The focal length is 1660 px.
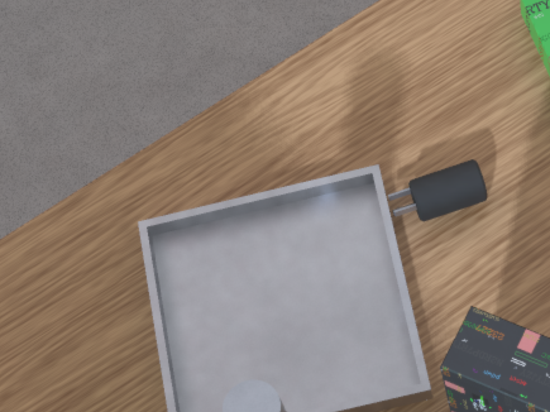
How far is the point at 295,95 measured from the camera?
3.875ft

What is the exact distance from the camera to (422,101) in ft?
3.81

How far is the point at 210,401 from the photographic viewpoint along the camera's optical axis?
1.08 meters

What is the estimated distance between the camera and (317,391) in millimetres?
1074

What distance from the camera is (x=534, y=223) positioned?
110.4 cm

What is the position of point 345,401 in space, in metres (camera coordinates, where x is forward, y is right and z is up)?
(1.052, 0.045, -0.125)

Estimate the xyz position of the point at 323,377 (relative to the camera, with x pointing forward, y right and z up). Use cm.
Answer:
(107.8, 3.1, -11.2)

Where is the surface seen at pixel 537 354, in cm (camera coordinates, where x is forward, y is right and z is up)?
(87.0, 13.9, -7.9)

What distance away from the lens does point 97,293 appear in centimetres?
113.7

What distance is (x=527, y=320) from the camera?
1.07 m

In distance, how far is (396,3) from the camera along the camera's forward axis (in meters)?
1.20

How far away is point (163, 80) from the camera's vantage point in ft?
6.71
